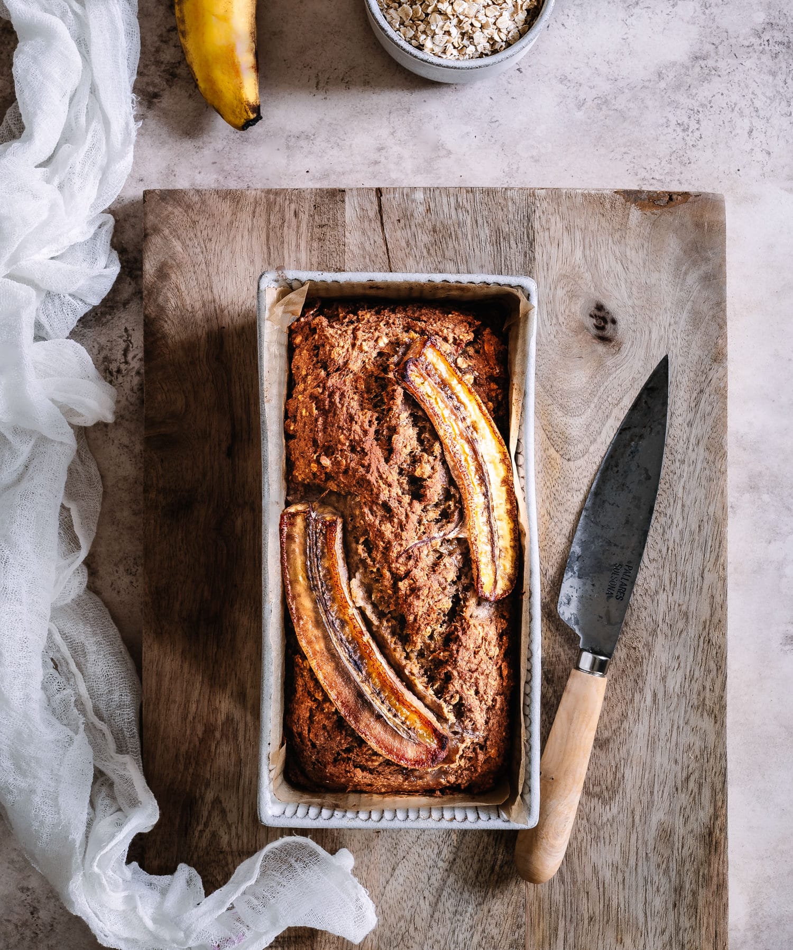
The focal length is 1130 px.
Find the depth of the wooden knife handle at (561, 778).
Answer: 55.0 cm
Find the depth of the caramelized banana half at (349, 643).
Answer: 50.5 cm
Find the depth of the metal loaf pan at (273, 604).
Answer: 50.8 cm
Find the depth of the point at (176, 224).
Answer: 58.8 cm
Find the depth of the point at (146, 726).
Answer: 57.9 cm
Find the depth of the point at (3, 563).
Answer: 57.3 cm
